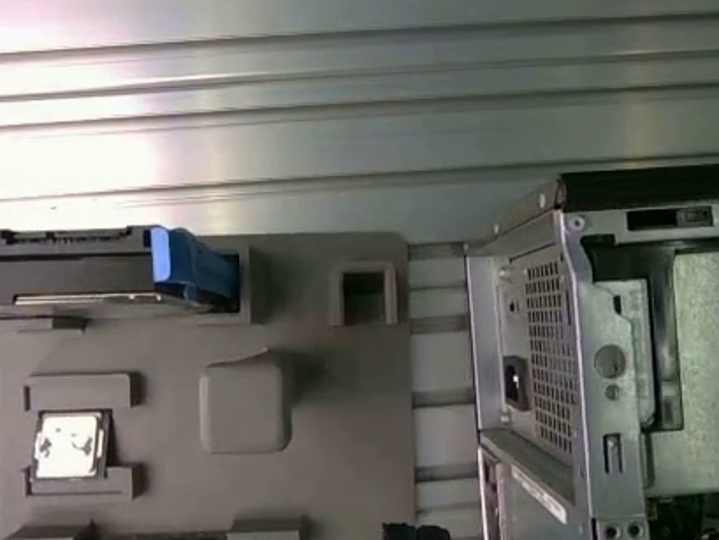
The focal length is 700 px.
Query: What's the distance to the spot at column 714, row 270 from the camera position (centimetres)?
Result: 21.9
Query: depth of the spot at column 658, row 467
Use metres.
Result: 0.214
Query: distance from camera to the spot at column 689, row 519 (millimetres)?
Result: 350
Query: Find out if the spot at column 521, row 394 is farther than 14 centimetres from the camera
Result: Yes.
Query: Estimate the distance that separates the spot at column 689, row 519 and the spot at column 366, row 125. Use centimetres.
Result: 26.8
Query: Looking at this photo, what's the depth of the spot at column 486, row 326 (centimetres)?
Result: 36.5
